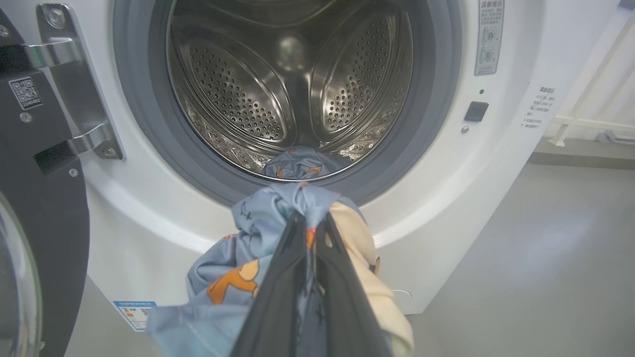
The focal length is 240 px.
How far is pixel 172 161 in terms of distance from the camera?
0.831ft

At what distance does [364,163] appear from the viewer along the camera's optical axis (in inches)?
13.13

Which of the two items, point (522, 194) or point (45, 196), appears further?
point (522, 194)

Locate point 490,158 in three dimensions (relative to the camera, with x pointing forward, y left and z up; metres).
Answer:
(0.286, -0.207, 0.015)

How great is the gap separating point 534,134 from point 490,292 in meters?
0.49

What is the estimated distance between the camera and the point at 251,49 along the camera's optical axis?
43.8 centimetres

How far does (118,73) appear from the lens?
0.20 meters

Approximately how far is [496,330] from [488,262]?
0.20m

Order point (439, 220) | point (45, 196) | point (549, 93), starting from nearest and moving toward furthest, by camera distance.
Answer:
point (45, 196) < point (549, 93) < point (439, 220)

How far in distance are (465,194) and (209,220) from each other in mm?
330

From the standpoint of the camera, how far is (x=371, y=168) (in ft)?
1.05

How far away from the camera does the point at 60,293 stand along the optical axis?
0.19 metres

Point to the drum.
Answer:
[238, 99]

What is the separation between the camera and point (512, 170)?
0.30 meters

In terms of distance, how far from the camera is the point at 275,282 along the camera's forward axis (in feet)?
0.21

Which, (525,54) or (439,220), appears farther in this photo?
(439,220)

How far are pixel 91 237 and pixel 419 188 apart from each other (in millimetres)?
406

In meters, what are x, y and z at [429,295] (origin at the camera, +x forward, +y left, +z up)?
(0.469, -0.219, -0.244)

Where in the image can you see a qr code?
[30, 92]
